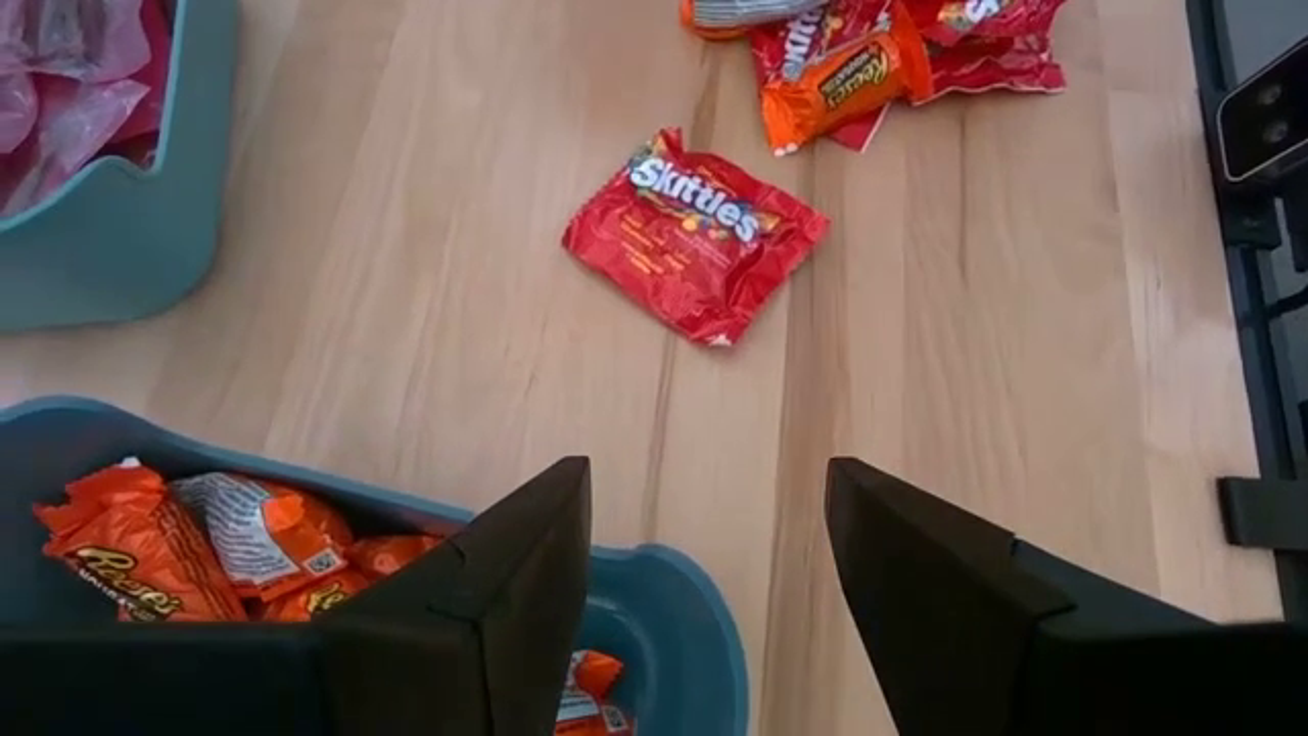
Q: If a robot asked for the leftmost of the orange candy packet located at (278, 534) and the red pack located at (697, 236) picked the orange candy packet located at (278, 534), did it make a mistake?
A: no
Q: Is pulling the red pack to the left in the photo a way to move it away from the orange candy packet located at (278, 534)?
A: no
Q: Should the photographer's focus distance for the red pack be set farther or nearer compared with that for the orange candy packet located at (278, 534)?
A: farther
